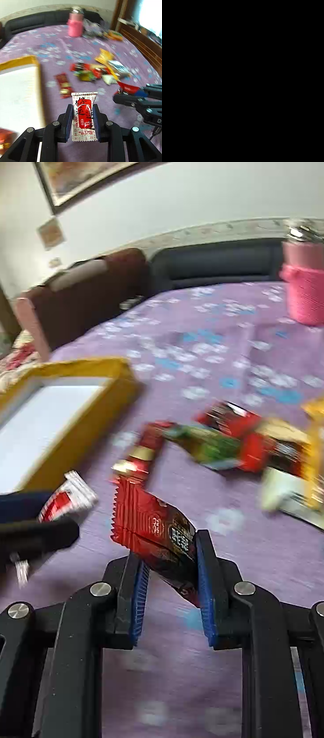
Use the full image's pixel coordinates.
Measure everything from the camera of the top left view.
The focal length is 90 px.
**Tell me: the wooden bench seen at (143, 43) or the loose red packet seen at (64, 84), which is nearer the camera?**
The loose red packet

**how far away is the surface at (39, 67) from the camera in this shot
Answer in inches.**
10.5 inches

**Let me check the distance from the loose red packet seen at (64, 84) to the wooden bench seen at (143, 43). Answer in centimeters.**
110.6 centimeters

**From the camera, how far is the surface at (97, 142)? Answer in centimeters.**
14.4 centimeters

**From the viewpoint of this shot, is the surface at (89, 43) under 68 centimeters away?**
Yes

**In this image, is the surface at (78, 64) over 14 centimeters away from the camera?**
Yes

